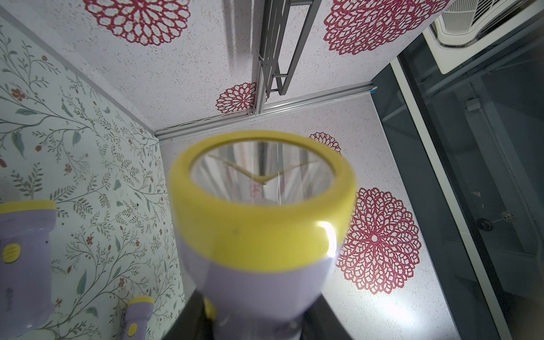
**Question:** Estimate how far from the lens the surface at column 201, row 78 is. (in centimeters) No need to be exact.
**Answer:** 54 centimeters

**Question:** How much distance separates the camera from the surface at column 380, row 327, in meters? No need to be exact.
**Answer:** 0.74 meters

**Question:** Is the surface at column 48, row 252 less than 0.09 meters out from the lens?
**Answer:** no

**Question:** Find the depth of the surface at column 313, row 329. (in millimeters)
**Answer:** 66 millimeters

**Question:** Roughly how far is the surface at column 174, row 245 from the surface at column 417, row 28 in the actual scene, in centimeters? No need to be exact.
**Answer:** 100 centimeters

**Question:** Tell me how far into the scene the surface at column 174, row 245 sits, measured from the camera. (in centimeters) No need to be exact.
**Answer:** 62 centimeters

